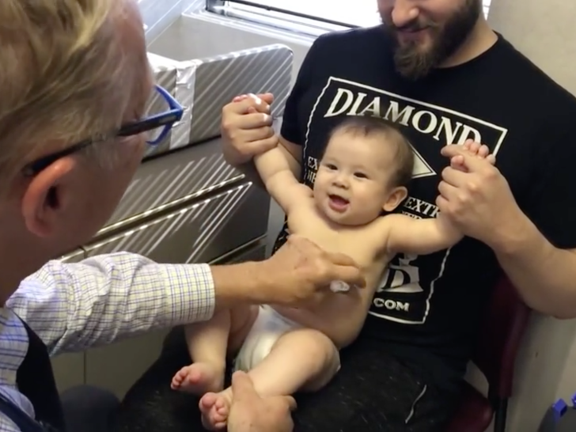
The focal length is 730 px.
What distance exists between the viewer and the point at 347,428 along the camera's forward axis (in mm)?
1142

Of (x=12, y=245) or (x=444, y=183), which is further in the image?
(x=444, y=183)

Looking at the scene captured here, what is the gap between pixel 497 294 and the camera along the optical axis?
130cm

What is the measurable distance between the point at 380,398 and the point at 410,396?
2.3 inches

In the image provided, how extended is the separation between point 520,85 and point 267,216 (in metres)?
0.79

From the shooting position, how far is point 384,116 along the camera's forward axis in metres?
1.33

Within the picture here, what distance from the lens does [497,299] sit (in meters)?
1.30

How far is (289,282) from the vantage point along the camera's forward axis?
1166mm

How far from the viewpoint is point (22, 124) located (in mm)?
595

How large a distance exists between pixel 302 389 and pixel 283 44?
1.05m

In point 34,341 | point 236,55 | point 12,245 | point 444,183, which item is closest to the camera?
point 12,245

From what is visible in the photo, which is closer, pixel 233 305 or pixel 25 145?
pixel 25 145

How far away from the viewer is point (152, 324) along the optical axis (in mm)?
1073

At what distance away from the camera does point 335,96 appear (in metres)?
1.38

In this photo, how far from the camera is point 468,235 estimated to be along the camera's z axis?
45.4 inches

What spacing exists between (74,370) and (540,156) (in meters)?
0.98

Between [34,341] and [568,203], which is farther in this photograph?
[568,203]

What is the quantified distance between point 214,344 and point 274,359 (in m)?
0.11

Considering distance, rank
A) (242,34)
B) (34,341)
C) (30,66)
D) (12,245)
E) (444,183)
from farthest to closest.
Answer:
1. (242,34)
2. (444,183)
3. (34,341)
4. (12,245)
5. (30,66)

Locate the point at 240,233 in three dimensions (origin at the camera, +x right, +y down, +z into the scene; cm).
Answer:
(-12, 4, 178)

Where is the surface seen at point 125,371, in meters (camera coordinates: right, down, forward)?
(-0.36, 0.35, 1.61)

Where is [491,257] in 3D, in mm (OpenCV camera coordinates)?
(357, 73, 1288)

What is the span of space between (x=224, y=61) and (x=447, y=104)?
1.63 ft
